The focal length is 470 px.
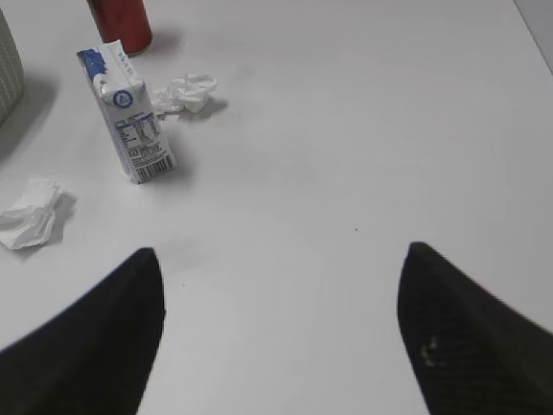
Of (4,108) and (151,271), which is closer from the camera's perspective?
(151,271)

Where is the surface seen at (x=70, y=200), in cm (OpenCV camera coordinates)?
(-17.6, -0.6, 41.1)

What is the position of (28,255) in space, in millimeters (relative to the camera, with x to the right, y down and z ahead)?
(-193, 37, 377)

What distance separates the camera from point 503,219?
0.376 metres

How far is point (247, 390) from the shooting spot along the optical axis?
31.1cm

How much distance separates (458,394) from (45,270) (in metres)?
0.351

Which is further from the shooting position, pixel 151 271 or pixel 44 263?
pixel 44 263

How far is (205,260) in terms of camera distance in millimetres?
369

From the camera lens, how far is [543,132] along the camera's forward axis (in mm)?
427

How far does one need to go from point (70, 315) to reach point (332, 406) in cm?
24.9

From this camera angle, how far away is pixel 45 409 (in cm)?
6.5

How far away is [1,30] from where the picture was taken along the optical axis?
44.0cm

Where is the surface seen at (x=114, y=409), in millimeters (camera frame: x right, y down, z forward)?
(-31, 38, 92)

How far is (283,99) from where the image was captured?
0.475 m

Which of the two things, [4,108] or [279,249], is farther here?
[4,108]

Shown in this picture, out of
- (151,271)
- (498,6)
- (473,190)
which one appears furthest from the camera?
(498,6)

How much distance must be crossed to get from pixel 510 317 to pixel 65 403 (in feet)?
0.244

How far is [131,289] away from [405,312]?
6.5 centimetres

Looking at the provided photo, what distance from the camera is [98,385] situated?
0.085m

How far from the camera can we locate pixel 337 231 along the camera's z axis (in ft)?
1.240

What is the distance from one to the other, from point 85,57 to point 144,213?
131 millimetres

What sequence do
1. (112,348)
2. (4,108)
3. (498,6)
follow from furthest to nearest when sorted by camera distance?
(498,6) > (4,108) > (112,348)

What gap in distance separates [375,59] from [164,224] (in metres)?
0.287
